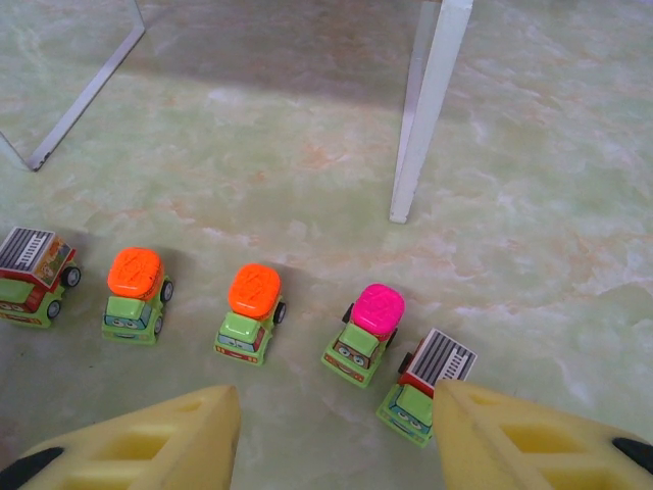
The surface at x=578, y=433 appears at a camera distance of 6.5 cm.
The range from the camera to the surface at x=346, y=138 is 33.1 cm.
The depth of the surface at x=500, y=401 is 7.6 cm.
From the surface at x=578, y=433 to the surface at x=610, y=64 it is 46.5 cm.
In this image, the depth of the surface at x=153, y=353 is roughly 23.1 cm.
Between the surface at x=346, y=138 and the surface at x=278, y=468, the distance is 24.4 cm.
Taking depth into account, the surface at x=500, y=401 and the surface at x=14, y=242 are 26.3 cm apart.
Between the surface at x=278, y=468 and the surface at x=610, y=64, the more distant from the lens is the surface at x=610, y=64.
